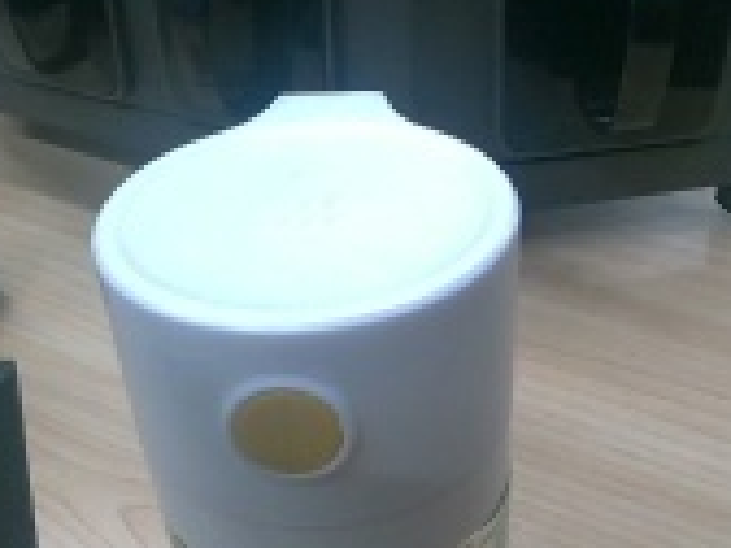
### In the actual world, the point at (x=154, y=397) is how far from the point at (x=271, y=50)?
0.247 m.

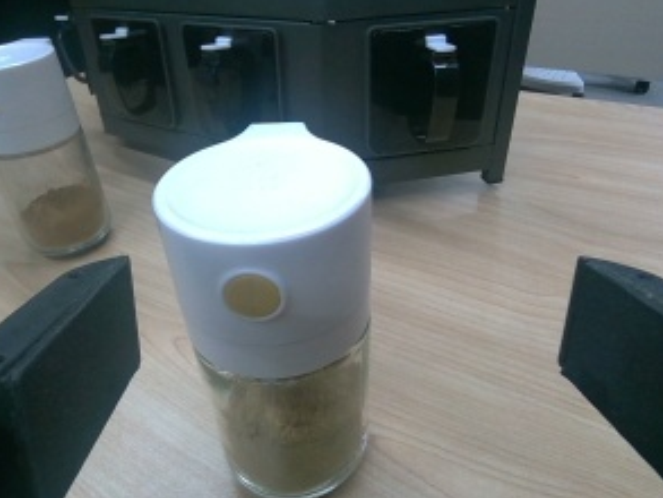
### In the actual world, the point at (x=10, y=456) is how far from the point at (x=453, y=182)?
0.388 m.

